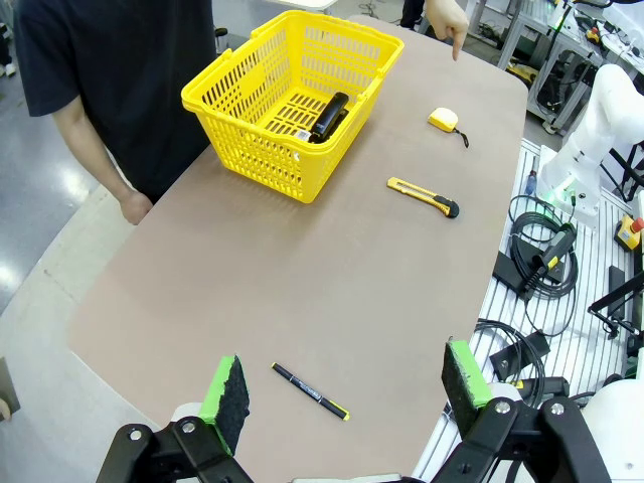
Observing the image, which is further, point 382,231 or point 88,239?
point 88,239

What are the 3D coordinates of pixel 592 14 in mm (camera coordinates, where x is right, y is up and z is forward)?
(1991, 1685, 1718)

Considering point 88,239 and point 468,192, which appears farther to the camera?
point 88,239

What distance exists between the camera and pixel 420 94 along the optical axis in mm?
815

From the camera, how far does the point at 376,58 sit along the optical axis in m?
0.645

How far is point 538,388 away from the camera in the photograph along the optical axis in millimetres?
602

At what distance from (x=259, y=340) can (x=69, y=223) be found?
1.624 meters

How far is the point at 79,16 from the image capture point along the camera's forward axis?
16.09 inches

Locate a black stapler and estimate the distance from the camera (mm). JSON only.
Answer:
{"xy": [330, 117], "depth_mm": 680}

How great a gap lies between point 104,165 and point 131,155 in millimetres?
67

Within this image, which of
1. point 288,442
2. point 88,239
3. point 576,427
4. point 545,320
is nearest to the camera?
point 576,427

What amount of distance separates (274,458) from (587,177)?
0.974 meters

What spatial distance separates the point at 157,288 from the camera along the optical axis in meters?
0.551

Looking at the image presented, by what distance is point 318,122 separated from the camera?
2.227 ft

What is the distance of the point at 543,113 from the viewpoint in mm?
2043

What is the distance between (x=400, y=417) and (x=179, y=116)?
2.317 feet

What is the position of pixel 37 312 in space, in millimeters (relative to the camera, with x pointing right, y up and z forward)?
(-1351, -324, 1350)

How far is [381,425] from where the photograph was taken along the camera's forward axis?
1.561ft
